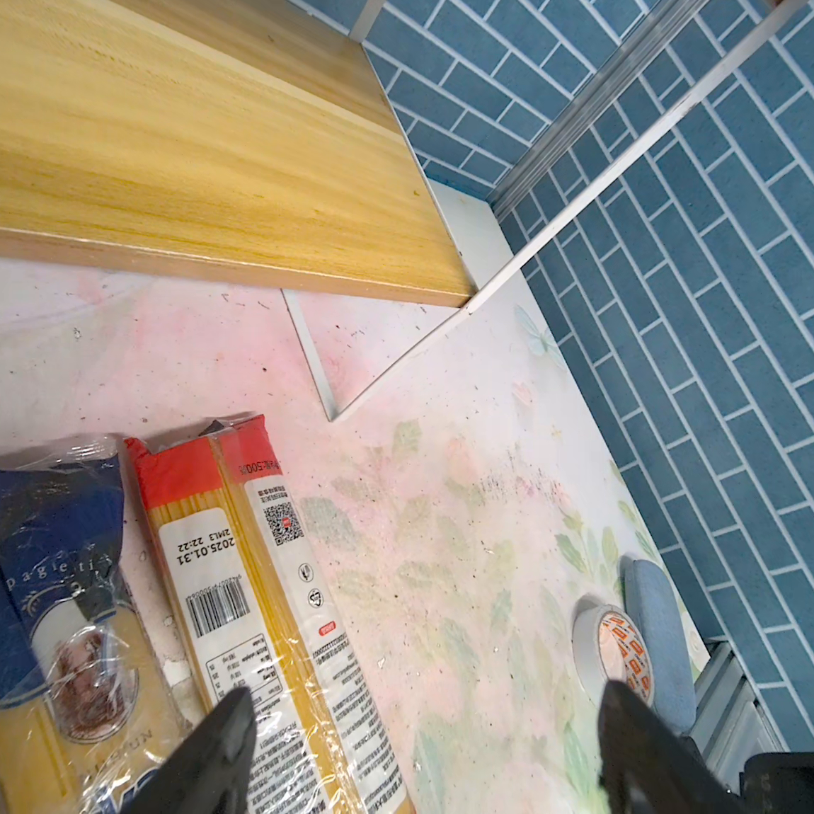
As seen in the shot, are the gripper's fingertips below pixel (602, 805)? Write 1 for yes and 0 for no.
0
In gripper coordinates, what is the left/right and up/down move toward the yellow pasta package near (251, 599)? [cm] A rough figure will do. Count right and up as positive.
[-9, -11]
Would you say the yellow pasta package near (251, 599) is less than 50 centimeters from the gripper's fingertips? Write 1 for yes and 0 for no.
1
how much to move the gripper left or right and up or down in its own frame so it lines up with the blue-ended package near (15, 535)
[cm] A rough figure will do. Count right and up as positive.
[-18, -4]
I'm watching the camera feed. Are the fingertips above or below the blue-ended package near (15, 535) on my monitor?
below
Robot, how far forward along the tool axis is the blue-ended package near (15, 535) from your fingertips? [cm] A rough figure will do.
10
